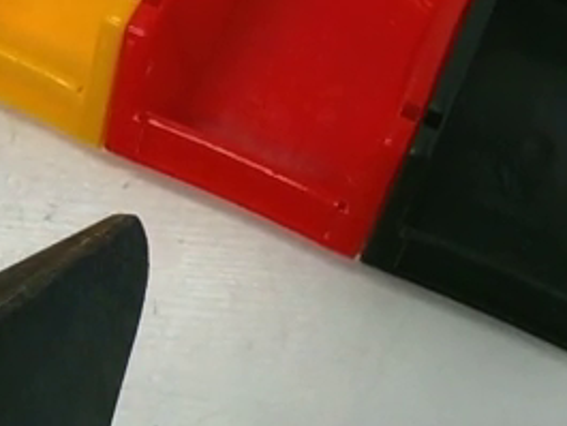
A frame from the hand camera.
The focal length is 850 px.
Prompt: Give the depth of the surface at <287, 138> relative to the camera. (in millimeters)
Response: Around 407 millimeters.

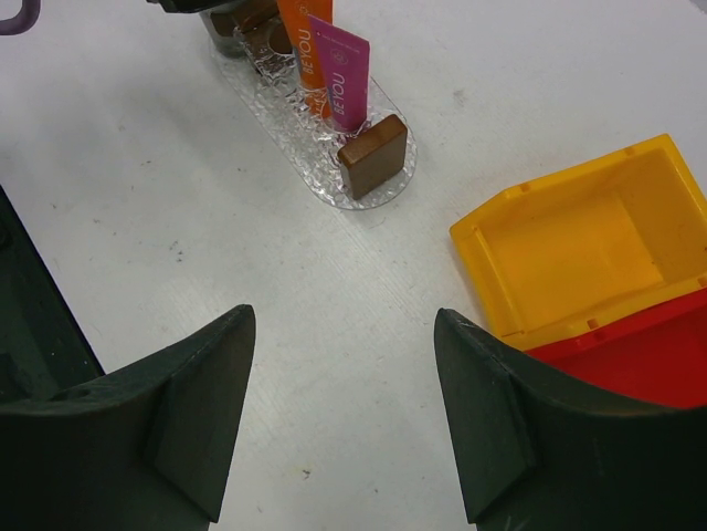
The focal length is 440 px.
Prompt: Give the depth of the surface at <62, 174> relative to the camera. (in millimeters)
Response: Around 454 millimeters.

